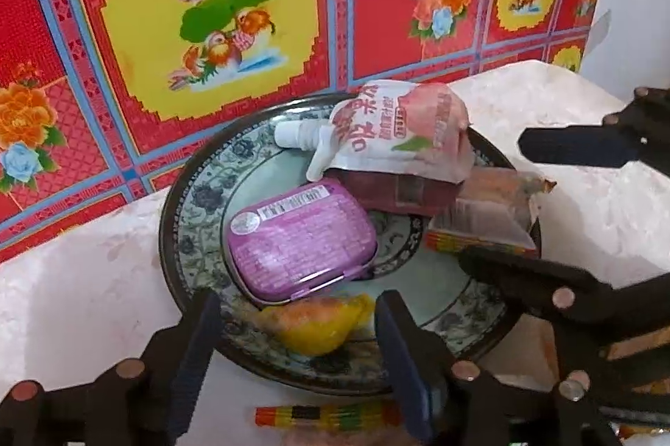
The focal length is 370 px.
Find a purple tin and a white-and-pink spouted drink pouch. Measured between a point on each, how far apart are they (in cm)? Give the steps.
Purple tin: at (301, 240), depth ≈ 14.6 cm
White-and-pink spouted drink pouch: at (390, 139), depth ≈ 16.2 cm
Gap in the image plane ≈ 5.9 cm
Depth gap = 16.2 - 14.6 = 1.6 cm
Straight-line distance = √(gap in the image plane² + depth gap²) = √(5.9² + 1.6²) = 6.1 cm
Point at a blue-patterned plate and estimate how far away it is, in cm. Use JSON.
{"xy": [195, 236], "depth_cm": 16.6}
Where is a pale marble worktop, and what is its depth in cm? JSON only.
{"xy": [24, 334], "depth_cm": 14.1}
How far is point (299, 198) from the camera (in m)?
0.162
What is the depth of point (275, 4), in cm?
18.1
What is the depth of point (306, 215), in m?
0.155
